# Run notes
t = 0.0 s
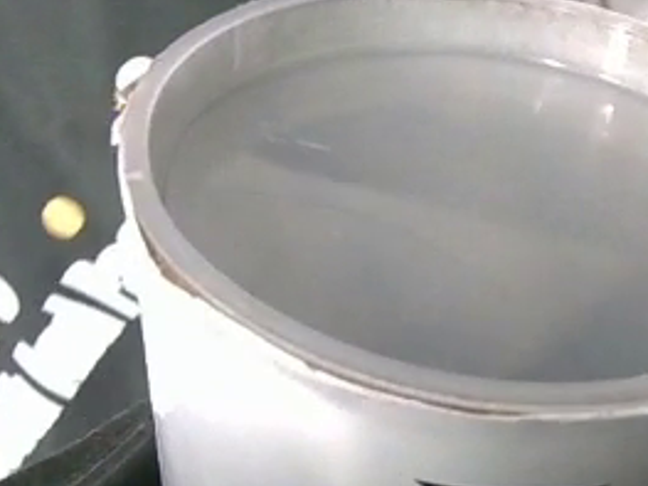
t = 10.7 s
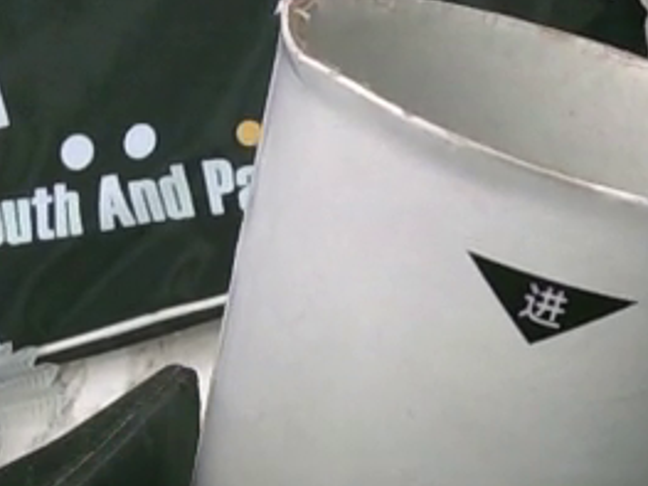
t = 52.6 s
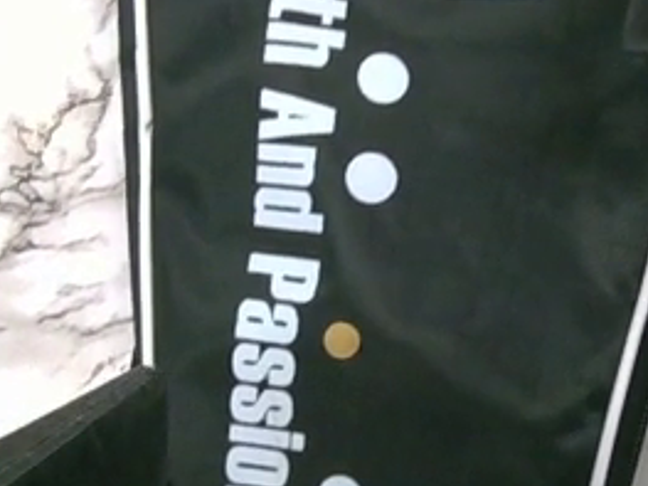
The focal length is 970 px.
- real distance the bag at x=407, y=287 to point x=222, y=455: 0.061 metres
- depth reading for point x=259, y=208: 0.236 metres
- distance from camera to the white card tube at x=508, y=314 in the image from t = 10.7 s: 0.082 metres
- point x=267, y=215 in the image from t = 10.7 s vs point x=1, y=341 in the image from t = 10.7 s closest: point x=267, y=215 in the image from t = 10.7 s
